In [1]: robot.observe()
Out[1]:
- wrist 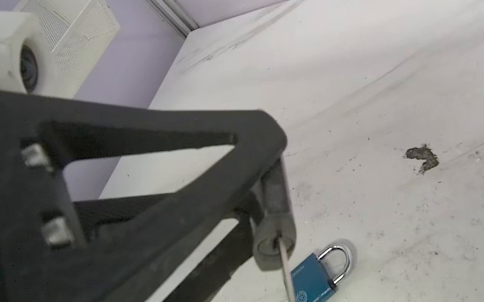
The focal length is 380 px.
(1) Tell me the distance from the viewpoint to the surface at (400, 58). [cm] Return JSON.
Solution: {"answer_cm": 38.0}
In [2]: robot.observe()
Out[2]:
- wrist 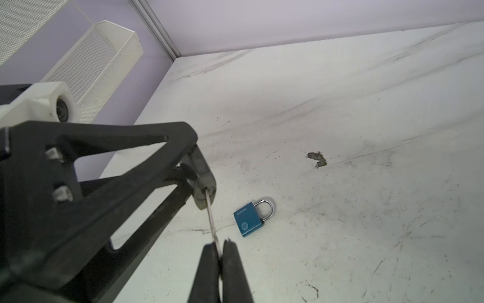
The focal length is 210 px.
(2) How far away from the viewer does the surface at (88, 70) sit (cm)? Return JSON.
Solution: {"answer_cm": 46.8}
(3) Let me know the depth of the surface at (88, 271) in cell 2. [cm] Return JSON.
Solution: {"answer_cm": 9.6}
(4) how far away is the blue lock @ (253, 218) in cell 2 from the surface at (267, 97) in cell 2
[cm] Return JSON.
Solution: {"answer_cm": 24.2}
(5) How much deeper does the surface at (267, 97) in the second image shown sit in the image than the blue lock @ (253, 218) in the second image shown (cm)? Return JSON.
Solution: {"answer_cm": 12.5}
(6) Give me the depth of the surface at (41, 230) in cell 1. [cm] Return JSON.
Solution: {"answer_cm": 8.1}
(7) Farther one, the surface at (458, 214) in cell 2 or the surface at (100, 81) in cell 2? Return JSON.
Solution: {"answer": "surface at (100, 81) in cell 2"}
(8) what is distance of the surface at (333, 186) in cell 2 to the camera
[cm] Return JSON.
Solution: {"answer_cm": 32.5}
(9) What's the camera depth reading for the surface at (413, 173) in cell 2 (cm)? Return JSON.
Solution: {"answer_cm": 29.9}
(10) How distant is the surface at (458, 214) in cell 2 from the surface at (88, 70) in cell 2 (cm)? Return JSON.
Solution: {"answer_cm": 69.6}
